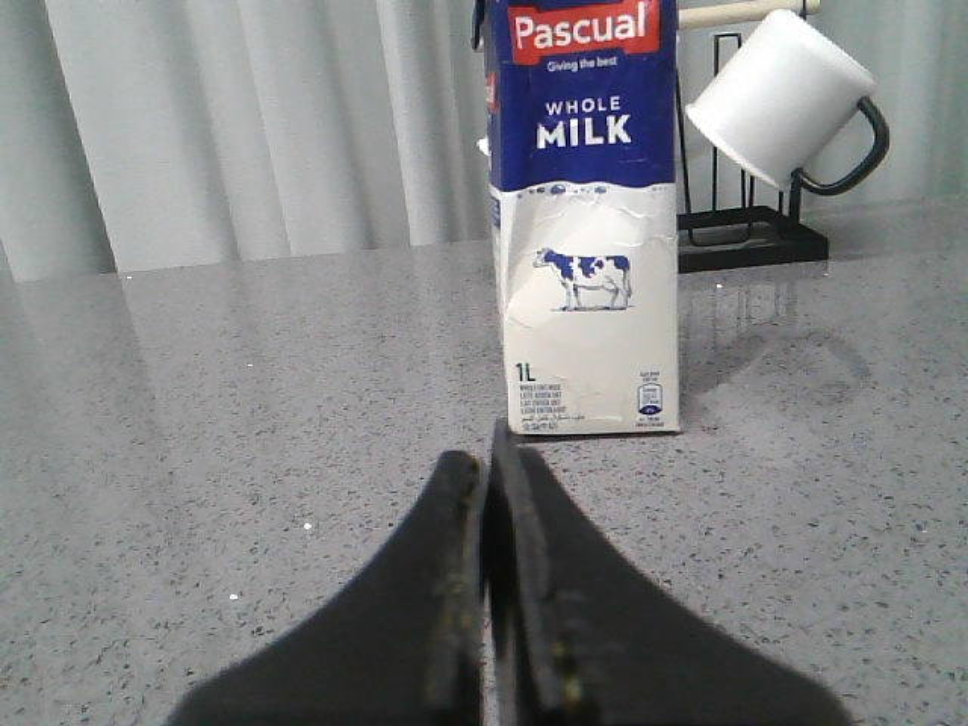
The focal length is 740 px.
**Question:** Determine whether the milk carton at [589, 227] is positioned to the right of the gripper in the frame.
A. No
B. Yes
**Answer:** B

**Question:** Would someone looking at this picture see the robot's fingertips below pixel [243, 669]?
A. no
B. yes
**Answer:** A

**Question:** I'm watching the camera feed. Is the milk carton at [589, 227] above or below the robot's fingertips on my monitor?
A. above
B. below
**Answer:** A

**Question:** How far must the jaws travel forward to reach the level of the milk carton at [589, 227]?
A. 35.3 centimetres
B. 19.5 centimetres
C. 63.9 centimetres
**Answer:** B

